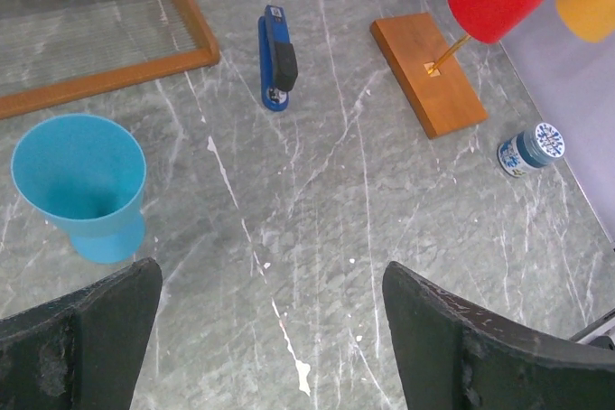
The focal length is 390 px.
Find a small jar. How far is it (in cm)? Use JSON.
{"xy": [533, 149], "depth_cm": 58.2}
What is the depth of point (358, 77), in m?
0.595
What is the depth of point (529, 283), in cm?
57.9
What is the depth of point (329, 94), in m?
0.568
